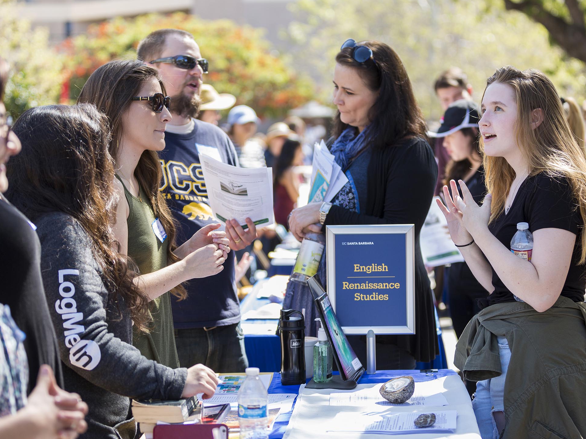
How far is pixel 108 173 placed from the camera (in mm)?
1990

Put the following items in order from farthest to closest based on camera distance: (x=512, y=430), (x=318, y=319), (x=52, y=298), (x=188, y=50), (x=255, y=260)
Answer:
(x=255, y=260) > (x=188, y=50) > (x=318, y=319) > (x=512, y=430) > (x=52, y=298)

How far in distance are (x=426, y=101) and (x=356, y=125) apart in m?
27.0

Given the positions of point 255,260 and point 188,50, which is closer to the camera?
point 188,50

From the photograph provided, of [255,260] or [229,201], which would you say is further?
[255,260]

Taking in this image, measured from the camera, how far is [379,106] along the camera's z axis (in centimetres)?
285

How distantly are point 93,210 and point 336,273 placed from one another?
1.08 metres

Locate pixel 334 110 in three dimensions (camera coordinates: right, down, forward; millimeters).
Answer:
(241, -632, 3612)

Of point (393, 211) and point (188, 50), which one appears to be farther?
point (188, 50)

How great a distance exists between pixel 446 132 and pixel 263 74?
18747 mm

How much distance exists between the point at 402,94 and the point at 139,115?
3.98 feet

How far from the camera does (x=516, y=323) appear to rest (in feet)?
7.09

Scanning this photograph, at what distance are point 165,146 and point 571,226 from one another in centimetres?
185

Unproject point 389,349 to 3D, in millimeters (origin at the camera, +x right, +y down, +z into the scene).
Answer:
(425, 574, 2734)

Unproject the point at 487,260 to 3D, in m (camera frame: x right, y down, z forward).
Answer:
(0.79, 0.17, 2.51)

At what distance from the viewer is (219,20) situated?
97.9 feet

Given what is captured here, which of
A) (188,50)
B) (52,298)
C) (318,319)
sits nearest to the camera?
(52,298)

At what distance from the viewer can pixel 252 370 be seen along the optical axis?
6.43ft

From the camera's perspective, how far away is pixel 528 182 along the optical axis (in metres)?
2.19

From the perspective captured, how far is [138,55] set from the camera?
339 centimetres

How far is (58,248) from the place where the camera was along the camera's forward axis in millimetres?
1772

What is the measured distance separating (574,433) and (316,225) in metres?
1.31

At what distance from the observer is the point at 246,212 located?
9.36 ft
